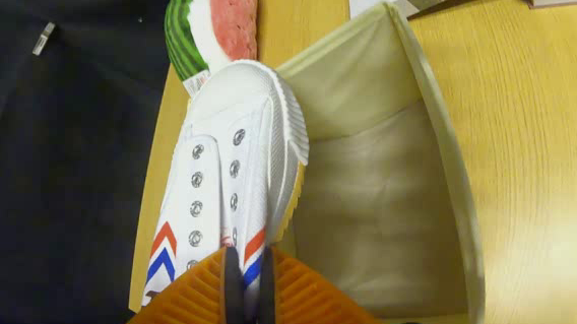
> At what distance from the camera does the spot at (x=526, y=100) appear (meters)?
Estimated at 0.28 meters.
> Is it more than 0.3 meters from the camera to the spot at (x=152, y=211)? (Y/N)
Y
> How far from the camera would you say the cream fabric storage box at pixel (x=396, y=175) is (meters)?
It's about 0.35 meters away.
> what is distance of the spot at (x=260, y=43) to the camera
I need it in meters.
Roughly 0.53 meters from the viewpoint.
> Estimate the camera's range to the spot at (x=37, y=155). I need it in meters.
0.69 meters or so.
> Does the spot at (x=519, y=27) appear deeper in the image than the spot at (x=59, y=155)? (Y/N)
N
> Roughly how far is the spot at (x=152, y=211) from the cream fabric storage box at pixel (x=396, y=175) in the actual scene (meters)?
0.44 meters or so.
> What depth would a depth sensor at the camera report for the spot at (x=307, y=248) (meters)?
Around 0.40 meters.
